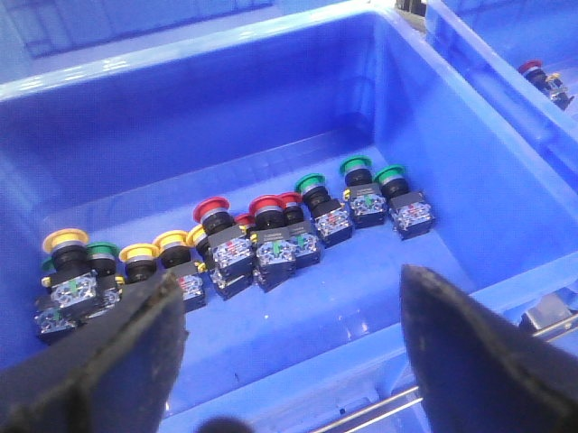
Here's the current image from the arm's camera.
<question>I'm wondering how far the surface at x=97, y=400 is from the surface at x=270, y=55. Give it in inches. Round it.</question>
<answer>approx. 16 in</answer>
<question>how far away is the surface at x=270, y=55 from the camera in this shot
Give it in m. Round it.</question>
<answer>approx. 0.45 m</answer>
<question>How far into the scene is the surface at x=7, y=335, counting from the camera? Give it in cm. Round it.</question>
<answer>approx. 35 cm</answer>
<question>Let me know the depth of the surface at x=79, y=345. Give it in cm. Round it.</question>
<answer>approx. 8 cm</answer>
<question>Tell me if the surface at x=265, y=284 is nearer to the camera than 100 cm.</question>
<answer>yes</answer>
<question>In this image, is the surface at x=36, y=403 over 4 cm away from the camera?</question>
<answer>yes</answer>
